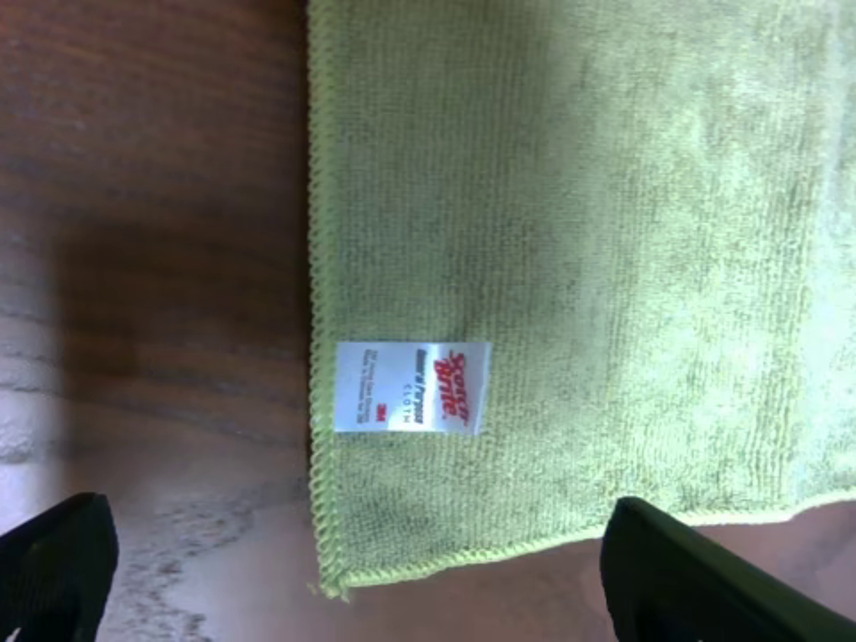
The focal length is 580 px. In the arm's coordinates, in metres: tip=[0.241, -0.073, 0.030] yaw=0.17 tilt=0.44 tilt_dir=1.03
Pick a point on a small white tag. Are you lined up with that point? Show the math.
Small white tag: at (411, 386)
Where the gripper would land: (306, 456)
Error right in the picture ≈ 0.026 m
Error up in the picture ≈ 0.013 m
Picture right, in the arm's axes = (cos(yaw), sin(yaw)) = (cos(0.17), sin(0.17)) = (0.986, 0.169)
Picture up, in the arm's axes = (-sin(yaw), cos(yaw)) = (-0.169, 0.986)
Move = error right × picture right + error up × picture up = 0.026 × (0.986, 0.169) + 0.013 × (-0.169, 0.986) = (0.023, 0.017) m
Target = tip + move = (0.241, -0.073) + (0.023, 0.017) = (0.264, -0.056) m
Distance to move = √(0.023² + 0.017²) = 0.029 m
Lined up (within 0.02 m)? 0.029 ≥ 0.02, so no
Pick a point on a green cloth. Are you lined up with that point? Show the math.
Green cloth: at (617, 172)
Where the gripper would land: (306, 456)
Error right in the picture ≈ 0.081 m
Error up in the picture ≈ 0.065 m
Picture right, in the arm's axes = (cos(yaw), sin(yaw)) = (cos(0.17), sin(0.17)) = (0.986, 0.169)
Picture up, in the arm's axes = (-sin(yaw), cos(yaw)) = (-0.169, 0.986)
Move = error right × picture right + error up × picture up = 0.081 × (0.986, 0.169) + 0.065 × (-0.169, 0.986) = (0.069, 0.078) m
Target = tip + move = (0.241, -0.073) + (0.069, 0.078) = (0.310, 0.005) m
Distance to move = √(0.069² + 0.078²) = 0.104 m
Lined up (within 0.02 m)? 0.104 ≥ 0.02, so no
